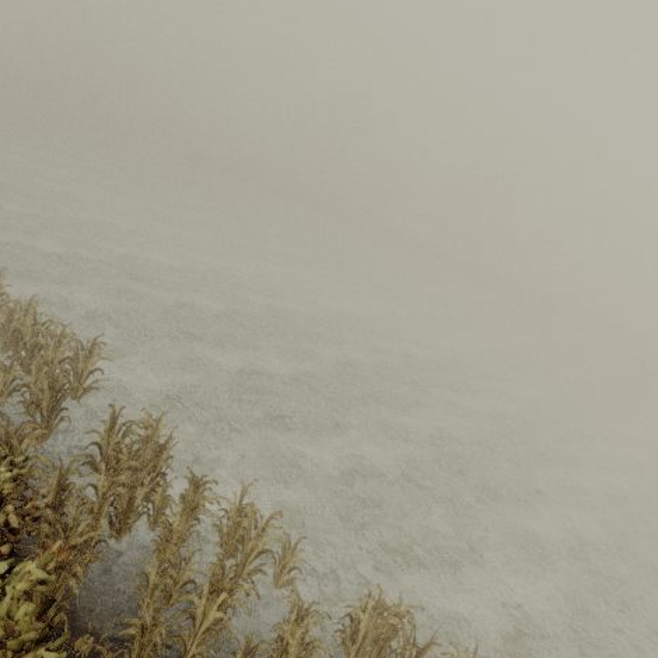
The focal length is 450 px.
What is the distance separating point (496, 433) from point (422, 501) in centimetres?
730

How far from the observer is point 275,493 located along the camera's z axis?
10774 millimetres

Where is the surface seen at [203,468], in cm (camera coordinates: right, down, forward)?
(-295, 326, 1066)

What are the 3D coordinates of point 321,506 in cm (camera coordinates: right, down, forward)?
(-19, 426, 1096)

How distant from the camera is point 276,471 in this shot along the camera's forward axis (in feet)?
37.7

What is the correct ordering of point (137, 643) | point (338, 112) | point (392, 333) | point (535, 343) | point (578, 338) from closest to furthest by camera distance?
point (137, 643)
point (392, 333)
point (535, 343)
point (578, 338)
point (338, 112)

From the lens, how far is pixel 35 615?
360 cm

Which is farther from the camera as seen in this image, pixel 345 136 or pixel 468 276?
pixel 345 136

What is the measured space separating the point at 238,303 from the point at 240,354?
5.31 m

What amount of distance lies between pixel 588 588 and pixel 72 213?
27620 mm

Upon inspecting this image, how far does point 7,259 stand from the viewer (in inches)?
650

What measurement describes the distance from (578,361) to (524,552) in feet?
98.0

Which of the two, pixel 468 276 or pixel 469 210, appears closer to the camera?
pixel 468 276

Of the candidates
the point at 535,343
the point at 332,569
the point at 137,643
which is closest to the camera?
the point at 137,643

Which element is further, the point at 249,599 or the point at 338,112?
the point at 338,112

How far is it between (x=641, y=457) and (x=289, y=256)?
83.8 ft

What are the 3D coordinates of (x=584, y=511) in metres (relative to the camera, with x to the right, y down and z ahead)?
(8.67, 6.16, 15.41)

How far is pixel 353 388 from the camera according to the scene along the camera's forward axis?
17282mm

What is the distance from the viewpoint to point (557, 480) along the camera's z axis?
16.7 meters

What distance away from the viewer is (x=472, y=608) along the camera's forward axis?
32.3ft

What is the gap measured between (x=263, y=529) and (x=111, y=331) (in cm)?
965
